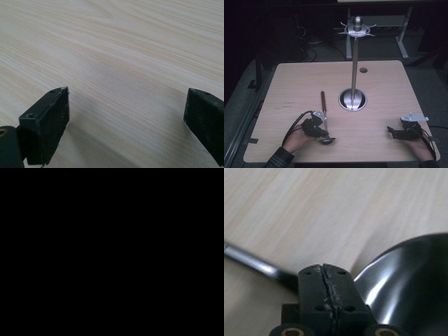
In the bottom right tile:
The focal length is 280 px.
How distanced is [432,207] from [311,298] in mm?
99

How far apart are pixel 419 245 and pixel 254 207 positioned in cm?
6.8

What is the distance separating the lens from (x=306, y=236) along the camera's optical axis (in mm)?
123

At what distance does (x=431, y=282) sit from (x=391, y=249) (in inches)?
0.98

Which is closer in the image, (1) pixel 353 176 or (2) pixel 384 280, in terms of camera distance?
(2) pixel 384 280

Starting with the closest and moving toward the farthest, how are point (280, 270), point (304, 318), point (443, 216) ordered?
point (304, 318) < point (280, 270) < point (443, 216)

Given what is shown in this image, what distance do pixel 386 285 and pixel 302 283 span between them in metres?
0.04

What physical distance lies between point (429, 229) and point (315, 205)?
0.199 feet

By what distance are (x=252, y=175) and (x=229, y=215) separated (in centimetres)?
2.1

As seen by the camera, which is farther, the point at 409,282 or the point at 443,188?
the point at 443,188

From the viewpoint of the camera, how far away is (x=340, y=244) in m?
0.13

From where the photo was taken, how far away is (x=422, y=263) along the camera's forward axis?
0.12 m

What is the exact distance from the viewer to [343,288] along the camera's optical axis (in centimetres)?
8.9

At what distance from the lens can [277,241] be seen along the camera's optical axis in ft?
0.39

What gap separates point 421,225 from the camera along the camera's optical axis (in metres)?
0.15

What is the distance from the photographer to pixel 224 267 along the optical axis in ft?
0.35

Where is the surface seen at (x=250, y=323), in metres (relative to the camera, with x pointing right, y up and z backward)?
(-0.033, -0.028, -0.105)

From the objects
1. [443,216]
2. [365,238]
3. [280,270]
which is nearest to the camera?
[280,270]

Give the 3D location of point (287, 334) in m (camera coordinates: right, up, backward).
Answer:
(-0.013, -0.021, -0.071)

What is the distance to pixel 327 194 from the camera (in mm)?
133

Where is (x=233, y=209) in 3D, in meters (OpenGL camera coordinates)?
(-0.042, 0.018, -0.113)

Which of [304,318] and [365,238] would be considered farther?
[365,238]

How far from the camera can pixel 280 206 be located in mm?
122
